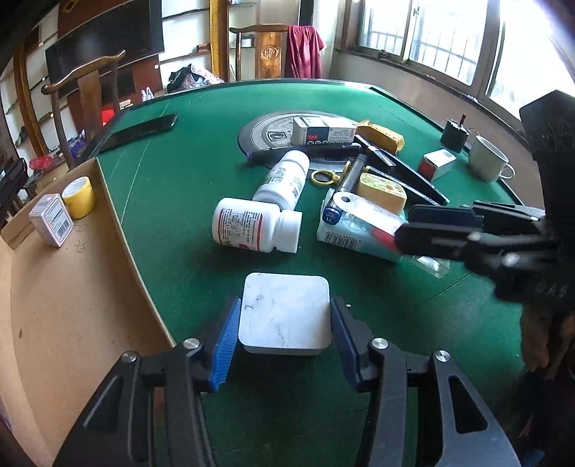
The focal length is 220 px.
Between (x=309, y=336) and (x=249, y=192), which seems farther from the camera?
(x=249, y=192)

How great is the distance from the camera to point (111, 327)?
0.115 meters

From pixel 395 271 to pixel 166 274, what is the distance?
7.22 inches

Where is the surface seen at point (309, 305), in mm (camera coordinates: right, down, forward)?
(13, 33, 114)

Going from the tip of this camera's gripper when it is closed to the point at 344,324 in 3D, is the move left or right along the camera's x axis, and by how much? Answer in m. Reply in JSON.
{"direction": "right", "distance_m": 0.026}

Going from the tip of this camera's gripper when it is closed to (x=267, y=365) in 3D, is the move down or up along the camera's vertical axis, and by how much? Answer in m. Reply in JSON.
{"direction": "down", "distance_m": 0.040}

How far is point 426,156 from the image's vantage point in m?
0.241

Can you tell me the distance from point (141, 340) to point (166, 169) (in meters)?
0.209

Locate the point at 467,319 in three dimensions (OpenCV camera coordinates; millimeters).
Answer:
(158, 67, 134)

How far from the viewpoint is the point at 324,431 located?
9.4 centimetres

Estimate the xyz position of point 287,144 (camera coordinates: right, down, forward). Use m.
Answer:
(0.003, -0.129, 0.272)

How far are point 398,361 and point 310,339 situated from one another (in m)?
0.050

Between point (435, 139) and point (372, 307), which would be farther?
point (435, 139)

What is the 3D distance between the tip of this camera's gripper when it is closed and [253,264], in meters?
0.045

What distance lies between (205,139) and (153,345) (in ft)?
0.918

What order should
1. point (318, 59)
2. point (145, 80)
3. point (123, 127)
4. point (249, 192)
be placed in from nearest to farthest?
point (249, 192)
point (123, 127)
point (318, 59)
point (145, 80)

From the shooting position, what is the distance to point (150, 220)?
0.188 m

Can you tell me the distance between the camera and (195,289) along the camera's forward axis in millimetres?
149

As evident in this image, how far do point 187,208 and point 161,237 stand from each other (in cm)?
4.0

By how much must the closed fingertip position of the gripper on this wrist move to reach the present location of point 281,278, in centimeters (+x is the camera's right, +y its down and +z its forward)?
(-0.2, -1.5, -0.7)

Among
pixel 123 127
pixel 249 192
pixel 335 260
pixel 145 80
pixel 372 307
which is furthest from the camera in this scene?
pixel 145 80

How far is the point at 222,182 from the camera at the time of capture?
0.734 feet

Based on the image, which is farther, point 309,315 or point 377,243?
point 377,243

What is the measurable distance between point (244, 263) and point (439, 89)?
4.844 ft

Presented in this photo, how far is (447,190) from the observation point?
0.245 metres

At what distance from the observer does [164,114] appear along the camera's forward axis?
37.7 cm

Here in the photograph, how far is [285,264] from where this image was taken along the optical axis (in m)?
0.165
